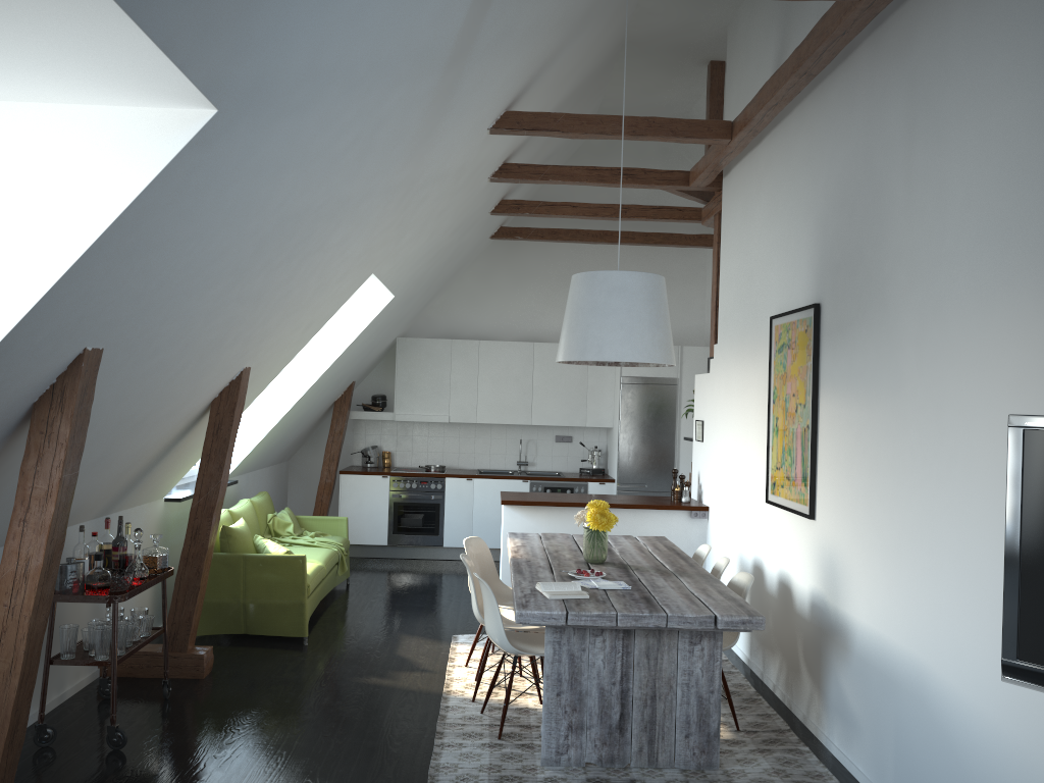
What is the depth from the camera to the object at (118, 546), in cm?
477.6
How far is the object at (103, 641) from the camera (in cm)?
437.2
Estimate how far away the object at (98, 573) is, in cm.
434.4
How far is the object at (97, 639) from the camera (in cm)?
444.7
